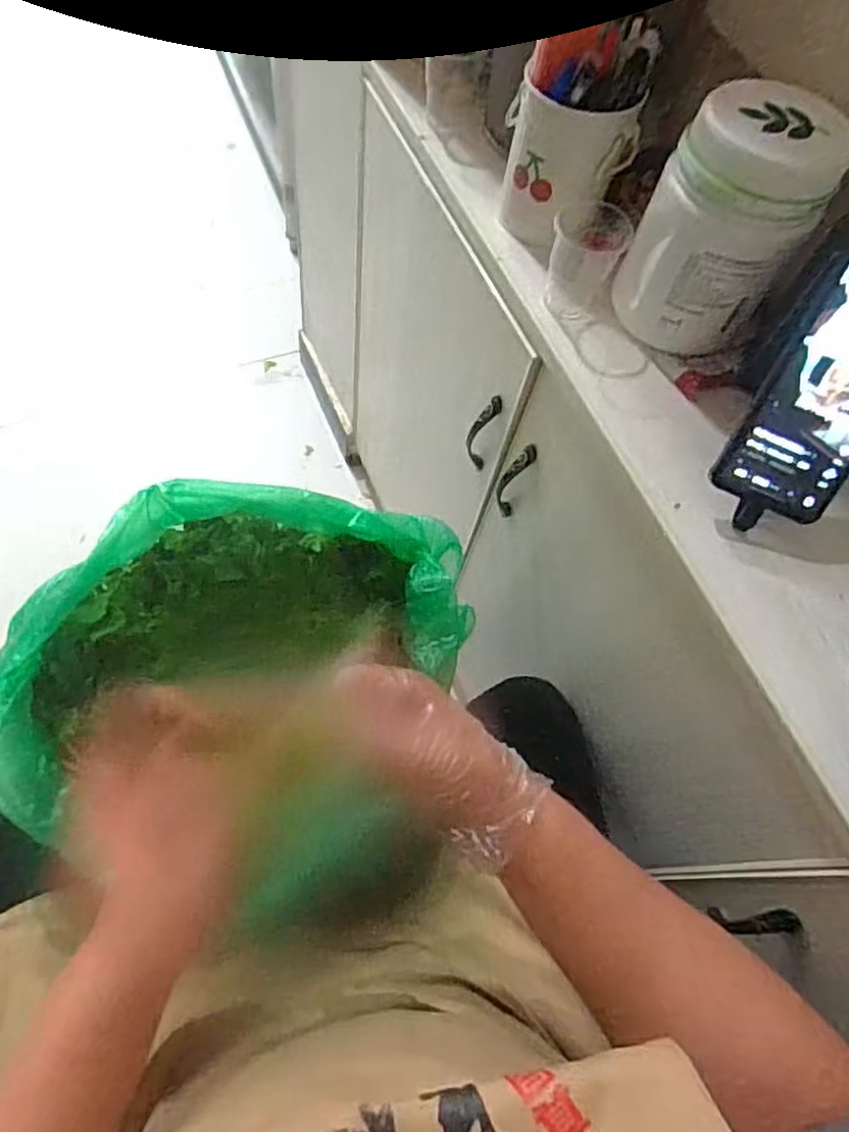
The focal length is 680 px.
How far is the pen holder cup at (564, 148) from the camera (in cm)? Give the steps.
Opposite edges: (504, 227), (644, 99)
Real size ~ 15.6 cm
Size in the image = sqrt((644 - 504)**2 + (227 - 99)**2) = 190 px
Distance = focal length * real size / size in the image = 680 * 15.6 / 190 = 55.8 cm
